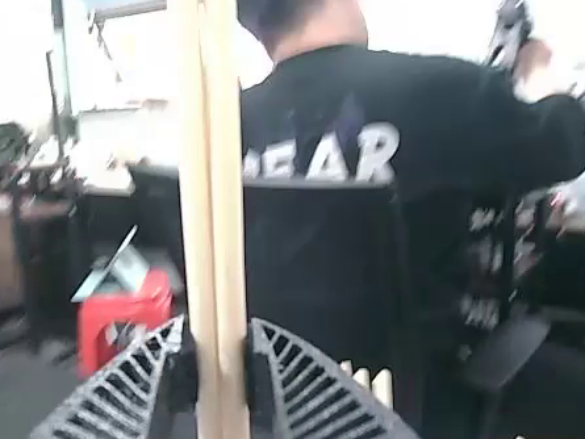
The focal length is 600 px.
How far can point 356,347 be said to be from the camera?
2.570 ft

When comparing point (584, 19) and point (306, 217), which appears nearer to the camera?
point (306, 217)

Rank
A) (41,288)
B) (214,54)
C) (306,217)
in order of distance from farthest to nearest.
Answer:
(41,288) > (306,217) > (214,54)

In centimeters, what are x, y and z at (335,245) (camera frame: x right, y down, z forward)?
(5.4, 3.2, 74.4)

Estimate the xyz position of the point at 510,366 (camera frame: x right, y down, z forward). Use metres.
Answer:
(0.308, 0.208, 0.865)

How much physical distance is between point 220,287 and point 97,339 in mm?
1783

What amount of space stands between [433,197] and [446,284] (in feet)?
0.45

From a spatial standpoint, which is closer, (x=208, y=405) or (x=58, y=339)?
(x=208, y=405)

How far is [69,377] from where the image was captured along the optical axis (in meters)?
0.63

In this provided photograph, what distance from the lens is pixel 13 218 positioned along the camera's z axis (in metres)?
2.07

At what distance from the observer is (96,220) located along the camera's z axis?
2180mm

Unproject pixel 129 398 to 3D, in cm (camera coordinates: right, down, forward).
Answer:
(-2.8, 3.0, 9.9)

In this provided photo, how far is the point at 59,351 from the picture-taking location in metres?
2.15

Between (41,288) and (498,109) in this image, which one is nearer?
(498,109)

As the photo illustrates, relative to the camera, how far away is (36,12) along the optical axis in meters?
2.59

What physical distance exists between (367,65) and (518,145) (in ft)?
0.72

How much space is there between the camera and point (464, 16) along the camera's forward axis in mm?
1872

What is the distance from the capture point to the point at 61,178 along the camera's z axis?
2.20m

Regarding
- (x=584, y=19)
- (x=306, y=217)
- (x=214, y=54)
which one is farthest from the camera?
(x=584, y=19)

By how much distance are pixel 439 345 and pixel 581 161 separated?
310mm

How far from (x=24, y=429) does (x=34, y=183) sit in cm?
182.4

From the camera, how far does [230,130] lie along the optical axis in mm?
118

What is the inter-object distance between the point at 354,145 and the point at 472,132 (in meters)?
0.15
